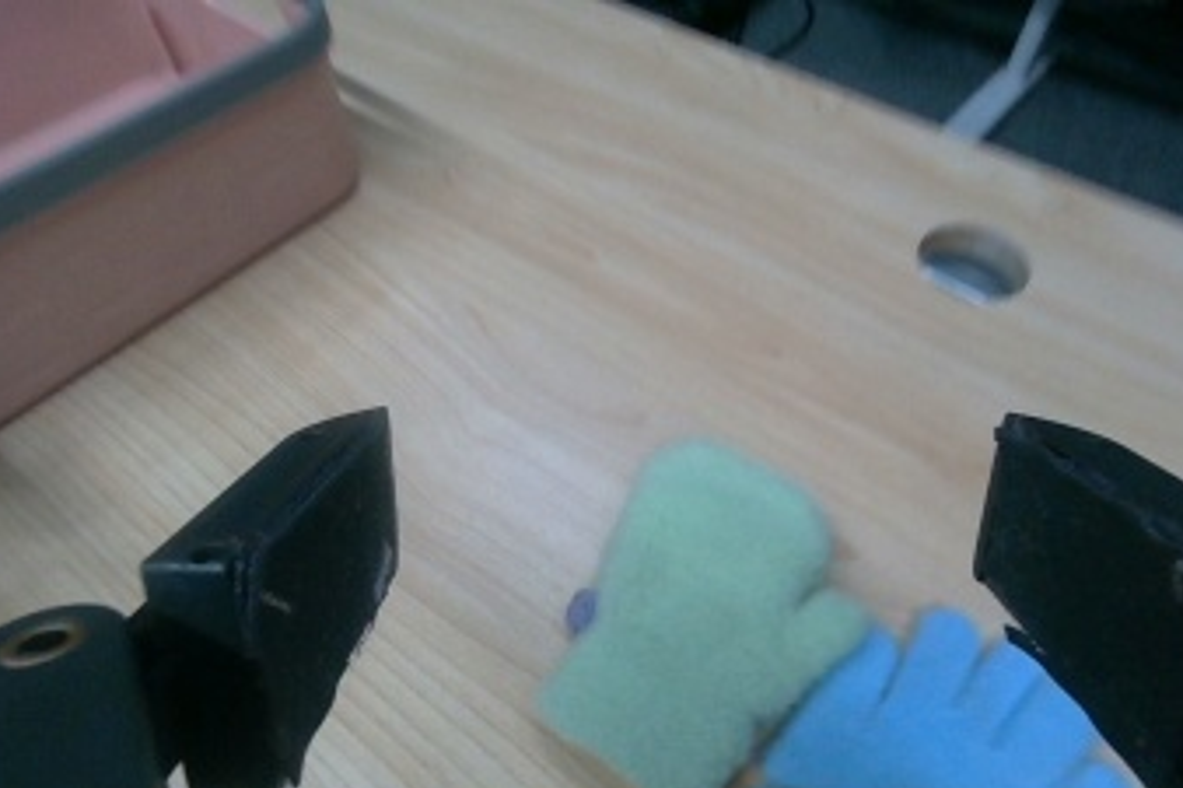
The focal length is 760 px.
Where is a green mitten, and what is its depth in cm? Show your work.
Location: (722, 625)
Edge pixels: (605, 759), (796, 491)
Apparent span = sqrt((796 - 605)^2 + (759 - 491)^2) = 329 px
Real span: about 10.3 cm
Depth = focal length * real span / apparent span = 760 * 10.3 / 329 = 23.8 cm
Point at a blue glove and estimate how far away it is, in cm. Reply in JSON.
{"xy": [936, 744], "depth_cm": 22.1}
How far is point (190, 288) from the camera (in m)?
0.333
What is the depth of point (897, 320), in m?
0.329
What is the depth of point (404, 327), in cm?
33.0
